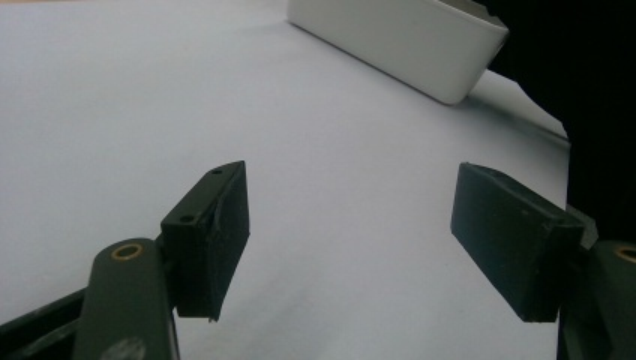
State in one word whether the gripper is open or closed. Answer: Open
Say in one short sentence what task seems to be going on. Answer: The task isn't clear, but an empty gripper is held over a white surface near a white container.
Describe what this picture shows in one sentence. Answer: Two dark gripper fingers are held apart over a plain white surface, with part of a white container near the top and a black area on the right.
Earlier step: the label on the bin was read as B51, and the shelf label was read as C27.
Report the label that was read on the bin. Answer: The bin's label was B51.
For this image, determine the depth of point (452, 123). Answer: 349 mm.
